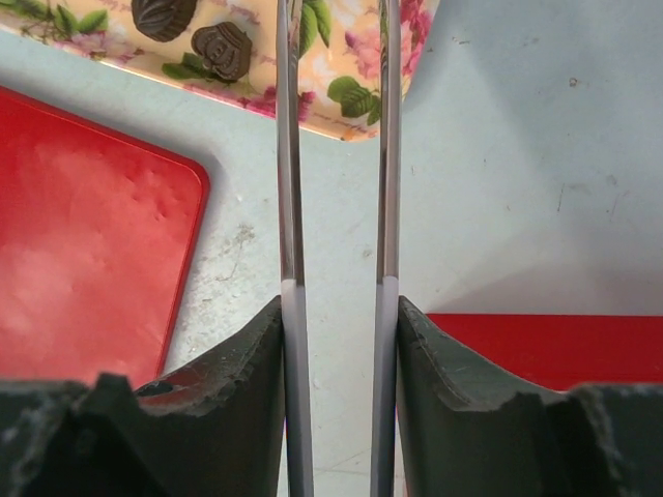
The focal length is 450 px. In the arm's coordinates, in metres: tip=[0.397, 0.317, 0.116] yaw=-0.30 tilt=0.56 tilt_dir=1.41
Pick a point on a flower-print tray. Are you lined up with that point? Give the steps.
Flower-print tray: pixel (86, 26)
Where the gripper would land: (358, 220)
Offset right in the image ≈ -0.136 m
Offset up in the image ≈ 0.101 m
Image right, in the arm's axes = (cos(yaw), sin(yaw)) = (cos(-0.30), sin(-0.30)) = (0.955, -0.296)
Image up, in the arm's axes = (-sin(yaw), cos(yaw)) = (0.296, 0.955)
Move = offset right * image right + offset up * image up = -0.136 * (0.955, -0.296) + 0.101 * (0.296, 0.955) = (-0.100, 0.137) m
Goal = tip + move = (0.397, 0.317) + (-0.100, 0.137) = (0.297, 0.454) m
Distance to move = sqrt((-0.100)^2 + 0.137^2) = 0.170 m
Lined up (within 0.02 m)? 0.170 >= 0.02, so no
